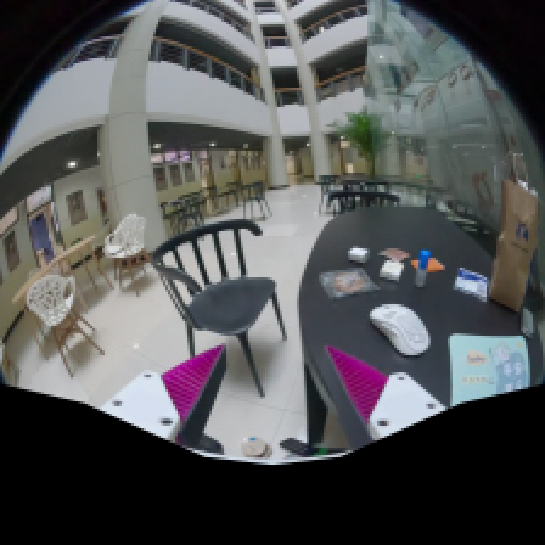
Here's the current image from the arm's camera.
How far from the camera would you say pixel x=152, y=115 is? About 2.64 m
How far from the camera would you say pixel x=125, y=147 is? About 2.20 m
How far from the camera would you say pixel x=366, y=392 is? About 0.09 m
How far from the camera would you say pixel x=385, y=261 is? About 0.52 m
